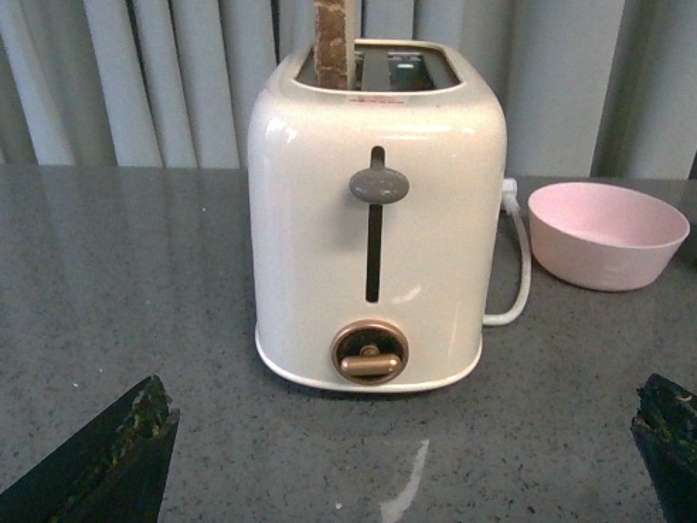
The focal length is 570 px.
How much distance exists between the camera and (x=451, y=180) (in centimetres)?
25.1

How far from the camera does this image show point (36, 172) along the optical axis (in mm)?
630

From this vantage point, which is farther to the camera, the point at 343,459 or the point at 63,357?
the point at 63,357

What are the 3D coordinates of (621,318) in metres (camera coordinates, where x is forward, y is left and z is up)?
(0.395, -0.191, -0.040)

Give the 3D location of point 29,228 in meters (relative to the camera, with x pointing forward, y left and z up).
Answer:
(0.506, 0.289, 0.029)

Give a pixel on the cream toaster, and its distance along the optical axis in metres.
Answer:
[377, 221], 0.252 metres

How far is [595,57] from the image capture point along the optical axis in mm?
570

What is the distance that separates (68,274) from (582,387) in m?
0.38

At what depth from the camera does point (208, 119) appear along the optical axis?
2.012ft

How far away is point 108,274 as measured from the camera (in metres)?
0.44

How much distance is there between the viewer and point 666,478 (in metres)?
0.09

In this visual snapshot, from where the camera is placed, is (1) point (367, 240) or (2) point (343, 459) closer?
(1) point (367, 240)

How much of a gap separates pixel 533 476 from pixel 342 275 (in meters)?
0.14

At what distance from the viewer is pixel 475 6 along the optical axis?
0.56 metres

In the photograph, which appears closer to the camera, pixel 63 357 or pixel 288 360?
pixel 288 360

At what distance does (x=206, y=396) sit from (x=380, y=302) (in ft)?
0.39

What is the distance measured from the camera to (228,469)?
274 millimetres

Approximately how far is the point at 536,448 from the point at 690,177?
1.690ft
